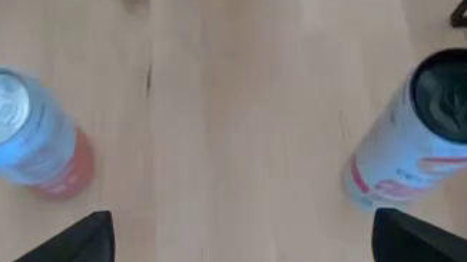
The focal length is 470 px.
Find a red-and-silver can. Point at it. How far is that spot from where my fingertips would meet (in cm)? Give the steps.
Where the fingertips would meet: pixel (244, 241), depth ≈ 10.9 cm
Red-and-silver can: pixel (453, 110), depth ≈ 23.4 cm
Forward = object depth - fingertip depth = 23.4 - 10.9 = 12.5 cm
Right of the fingertips ≈ 11.7 cm
Down from the fingertips ≈ -4.4 cm
Total distance = sqrt(forward^2 + right^2 + down^2) = sqrt(12.5^2 + 11.7^2 + (-4.4)^2) = 17.7 cm
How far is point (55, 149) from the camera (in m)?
0.315
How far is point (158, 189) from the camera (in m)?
0.391
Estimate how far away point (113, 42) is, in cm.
43.9
